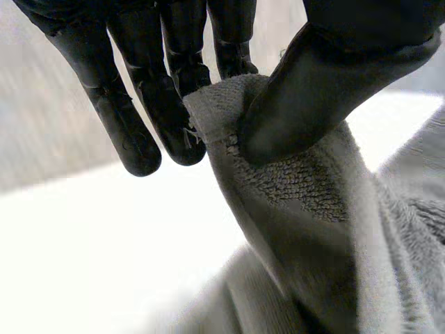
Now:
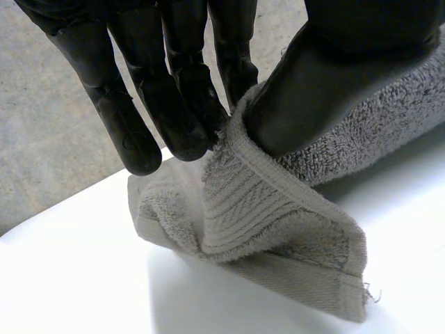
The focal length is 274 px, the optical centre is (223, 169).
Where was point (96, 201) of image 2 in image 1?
[27, 217]
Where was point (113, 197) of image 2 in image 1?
[44, 219]
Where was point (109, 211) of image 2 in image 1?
[33, 238]
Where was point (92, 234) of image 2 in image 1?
[6, 263]
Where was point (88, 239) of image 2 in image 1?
[1, 268]
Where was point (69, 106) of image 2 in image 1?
[24, 112]
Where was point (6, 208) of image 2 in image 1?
out of view
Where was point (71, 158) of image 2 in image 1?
[16, 161]
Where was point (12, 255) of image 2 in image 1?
out of view
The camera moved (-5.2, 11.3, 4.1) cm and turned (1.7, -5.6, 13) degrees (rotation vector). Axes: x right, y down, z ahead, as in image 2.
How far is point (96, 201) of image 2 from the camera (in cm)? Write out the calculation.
In image 1: (27, 217)
Lens distortion: small
With the camera's turn undone = (27, 217) rotated by (-1.7, 5.6, -13) degrees = (79, 260)
Shift in y = 260 - 201 = 59 px
Pixels from centre = 260 - 169 = 91 px
Depth = (focal length * move down - pixels from centre * move ahead) / shift = (274 * 11.3 - 91 * 4.1) / 59 = (3096.2 - 373.1) / 59 = 2723.1 / 59 = 46.2 cm
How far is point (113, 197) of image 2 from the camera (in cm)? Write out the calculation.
In image 1: (44, 219)
Lens distortion: small
With the camera's turn undone = (44, 219) rotated by (-1.7, 5.6, -13) degrees = (94, 259)
Shift in y = 259 - 197 = 62 px
Pixels from centre = 259 - 169 = 90 px
Depth = (focal length * move down - pixels from centre * move ahead) / shift = (274 * 11.3 - 90 * 4.1) / 62 = (3096.2 - 369) / 62 = 2727.2 / 62 = 44.0 cm
